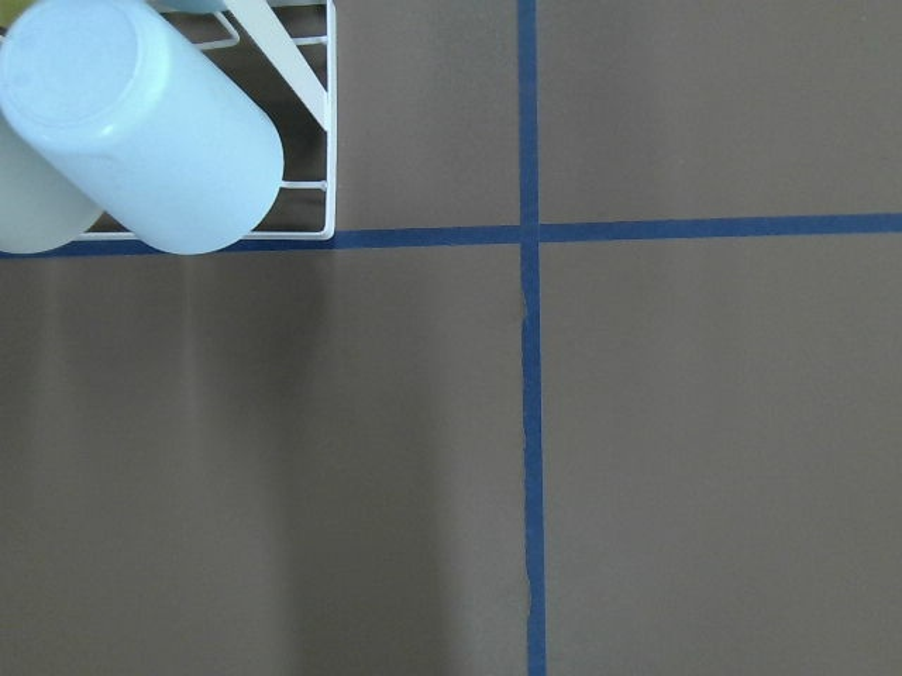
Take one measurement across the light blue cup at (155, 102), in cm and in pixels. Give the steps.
True size ≈ 6.0 cm
Edges: (79, 186), (199, 54)
Size in pixels = √((199 − 79)² + (186 − 54)²) = 178 px
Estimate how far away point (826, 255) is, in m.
0.34
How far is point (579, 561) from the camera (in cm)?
34.2
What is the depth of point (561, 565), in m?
0.34
